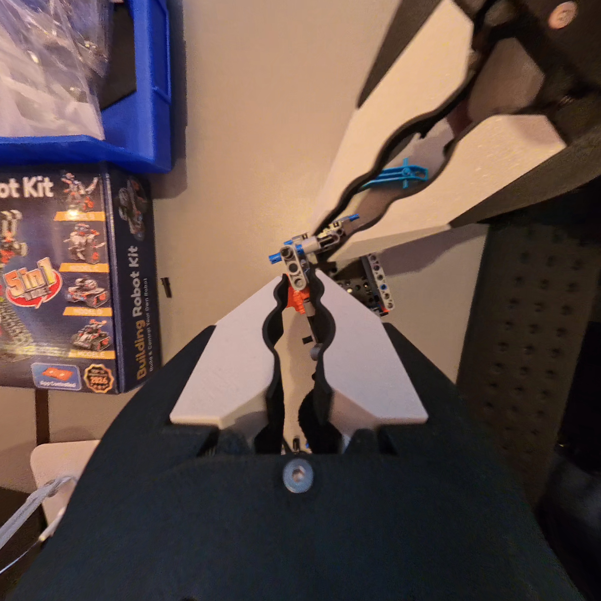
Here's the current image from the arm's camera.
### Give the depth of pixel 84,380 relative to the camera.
10in

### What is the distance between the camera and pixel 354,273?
9in

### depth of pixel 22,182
9in

